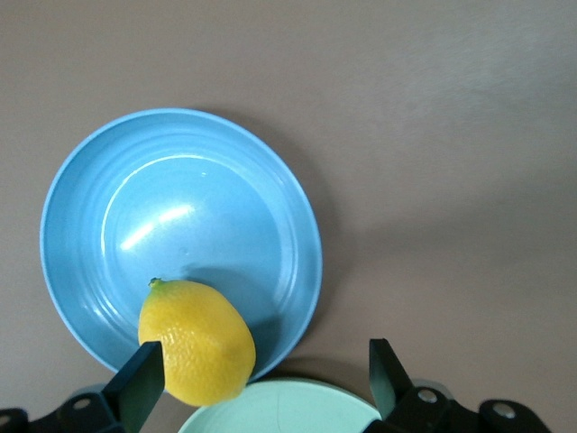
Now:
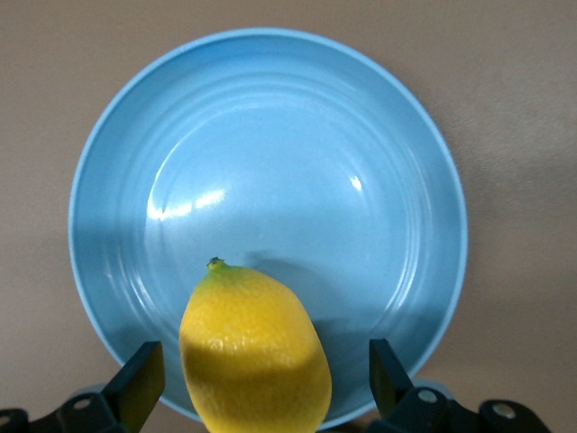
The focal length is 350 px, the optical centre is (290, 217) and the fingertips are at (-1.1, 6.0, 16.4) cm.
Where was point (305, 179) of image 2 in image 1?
[210, 208]
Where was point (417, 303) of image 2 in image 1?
[298, 285]
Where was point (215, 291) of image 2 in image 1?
[153, 302]
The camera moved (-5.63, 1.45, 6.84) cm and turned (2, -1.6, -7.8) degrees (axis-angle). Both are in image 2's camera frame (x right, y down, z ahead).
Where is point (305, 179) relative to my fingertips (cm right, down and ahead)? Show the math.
Same point in image 1: (210, 208)
Lens distortion: small
With the camera's turn undone = (210, 208) rotated by (-2, 1.6, 7.8) degrees = (221, 210)
Disparity in x = 221 - 305 = -84 px
Pixels from centre = 221 - 290 = -69 px
Depth = (focal length * move right - pixels from centre * move ahead) / disparity = (350 * (-5.63) - (-69) * 6.84) / (-84) = (-1970.5 - (-471.96)) / (-84) = -1498.54 / (-84) = 17.8 cm
Right of the camera = (x - centre x) * depth / focal length = (305 - 290) * 17.8 / 350 = 0.8 cm
Down from the camera = (y - centre y) * depth / focal length = (179 - 217) * 17.8 / 350 = -1.9 cm
Offset = (right, down, depth) - fingertips = (0.8, -1.9, 17.8) - (-1.1, 6.0, 16.4) = (1.9, -7.9, 1.4) cm
If I closed now, would that point be between the fingertips? no
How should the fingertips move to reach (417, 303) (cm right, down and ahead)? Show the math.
Same point in image 1: (298, 285)
Lens distortion: small
With the camera's turn undone = (298, 285) rotated by (-2, 1.6, 7.8) degrees = (298, 299)
Disparity in x = 298 - 417 = -119 px
Pixels from centre = 298 - 290 = 8 px
Depth = (focal length * move right - pixels from centre * move ahead) / disparity = (350 * (-5.63) - 8 * 6.84) / (-119) = (-1970.5 - 54.72) / (-119) = -2025.22 / (-119) = 17.0 cm
Right of the camera = (x - centre x) * depth / focal length = (417 - 290) * 17.0 / 350 = 6.2 cm
Down from the camera = (y - centre y) * depth / focal length = (303 - 217) * 17.0 / 350 = 4.2 cm
Offset = (right, down, depth) - fingertips = (6.2, 4.2, 17.0) - (-1.1, 6.0, 16.4) = (7.3, -1.8, 0.6) cm
If I closed now, would that point be between the fingertips? no
